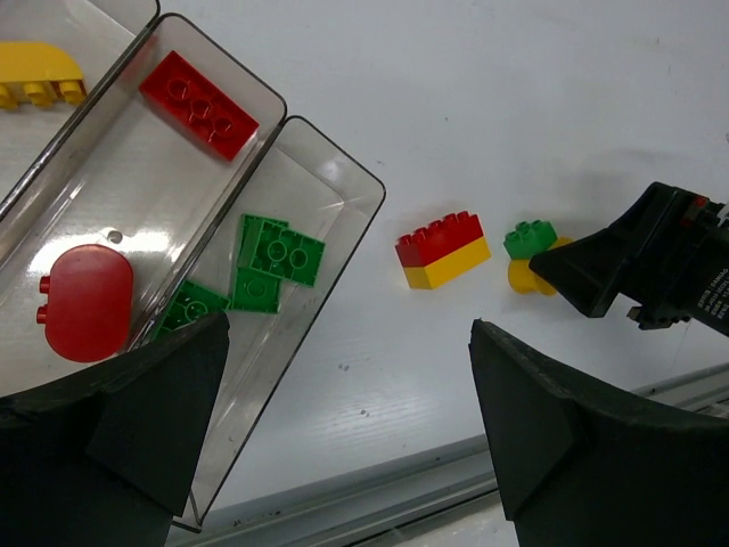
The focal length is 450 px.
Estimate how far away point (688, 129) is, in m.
0.547
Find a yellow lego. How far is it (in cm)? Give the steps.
Location: (39, 74)
Edge pixels: (43, 42), (43, 106)
Size in the image = 106 - 42 = 64 px
Actual size ≈ 3.3 cm
Depth = focal length * actual size / size in the image = 450 * 3.3 / 64 = 23.2 cm
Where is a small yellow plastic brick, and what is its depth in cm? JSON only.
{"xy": [525, 282], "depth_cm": 40.5}
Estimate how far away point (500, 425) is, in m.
0.116
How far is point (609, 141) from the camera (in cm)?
47.9
